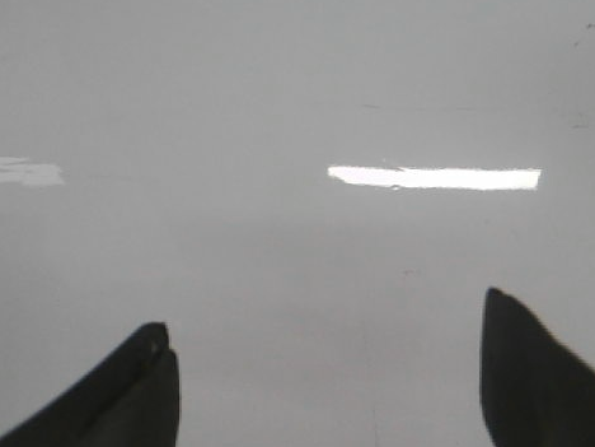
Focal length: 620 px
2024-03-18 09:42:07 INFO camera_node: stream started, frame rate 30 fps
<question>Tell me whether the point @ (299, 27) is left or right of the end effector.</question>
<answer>Left</answer>
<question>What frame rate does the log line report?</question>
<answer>The log line reports a frame rate of 30 fps.</answer>
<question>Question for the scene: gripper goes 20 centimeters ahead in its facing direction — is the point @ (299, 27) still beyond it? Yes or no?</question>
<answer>Yes</answer>
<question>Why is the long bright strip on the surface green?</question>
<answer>The long bright strip isn't green, it's white.</answer>
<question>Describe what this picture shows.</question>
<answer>A plain pale grey surface with a few small dark marks and bright white strips that look like reflected light, with two dark gripper fingers at the bottom corners.</answer>
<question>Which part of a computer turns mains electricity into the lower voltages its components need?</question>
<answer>The power supply unit</answer>
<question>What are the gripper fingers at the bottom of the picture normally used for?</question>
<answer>Grasping and holding objects</answer>
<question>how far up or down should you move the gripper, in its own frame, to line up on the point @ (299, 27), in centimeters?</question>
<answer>Up by 3.0 centimeters</answer>
